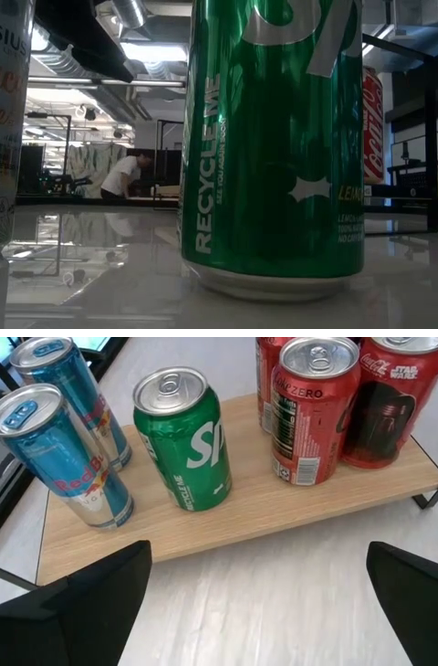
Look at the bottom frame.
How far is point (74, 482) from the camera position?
23.1cm

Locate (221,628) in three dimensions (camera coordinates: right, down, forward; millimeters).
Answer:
(3, 118, 272)

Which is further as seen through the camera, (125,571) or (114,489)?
(114,489)

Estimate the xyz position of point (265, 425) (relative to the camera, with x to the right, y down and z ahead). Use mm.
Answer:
(53, -86, 333)

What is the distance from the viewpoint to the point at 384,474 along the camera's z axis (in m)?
0.284

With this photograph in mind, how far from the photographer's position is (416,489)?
0.272 metres

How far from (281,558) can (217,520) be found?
0.079 meters

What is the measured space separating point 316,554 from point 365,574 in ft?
0.160

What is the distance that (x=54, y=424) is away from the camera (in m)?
0.195

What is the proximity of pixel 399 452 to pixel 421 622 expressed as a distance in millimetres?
245

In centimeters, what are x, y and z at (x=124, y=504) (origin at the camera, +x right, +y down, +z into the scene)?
(-9.1, 0.3, 28.7)

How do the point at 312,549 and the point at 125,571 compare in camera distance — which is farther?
the point at 312,549

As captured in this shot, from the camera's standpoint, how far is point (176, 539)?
277 mm

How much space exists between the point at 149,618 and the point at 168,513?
10.4cm

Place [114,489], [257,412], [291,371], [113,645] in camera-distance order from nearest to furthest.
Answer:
1. [113,645]
2. [291,371]
3. [114,489]
4. [257,412]

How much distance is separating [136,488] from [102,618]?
10.03 inches

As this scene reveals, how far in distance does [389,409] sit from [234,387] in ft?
0.928

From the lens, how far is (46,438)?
0.196m

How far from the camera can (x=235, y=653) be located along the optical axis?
0.259 metres

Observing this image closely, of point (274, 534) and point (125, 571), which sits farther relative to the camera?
point (274, 534)

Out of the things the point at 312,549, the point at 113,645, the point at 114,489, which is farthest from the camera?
the point at 312,549

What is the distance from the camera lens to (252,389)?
0.456 m

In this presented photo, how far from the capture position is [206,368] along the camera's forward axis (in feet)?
1.662
